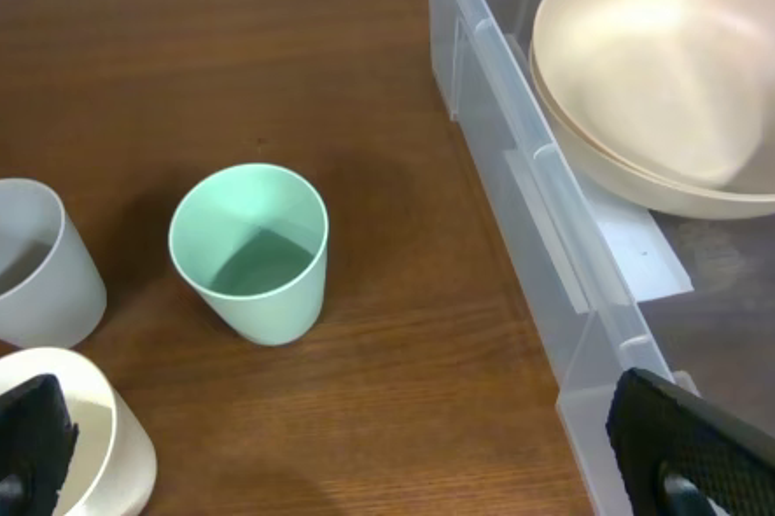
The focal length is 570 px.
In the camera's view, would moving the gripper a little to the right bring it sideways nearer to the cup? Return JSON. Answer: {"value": "no"}
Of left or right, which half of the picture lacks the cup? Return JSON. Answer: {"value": "right"}
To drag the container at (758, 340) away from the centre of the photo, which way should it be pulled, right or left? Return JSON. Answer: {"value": "right"}
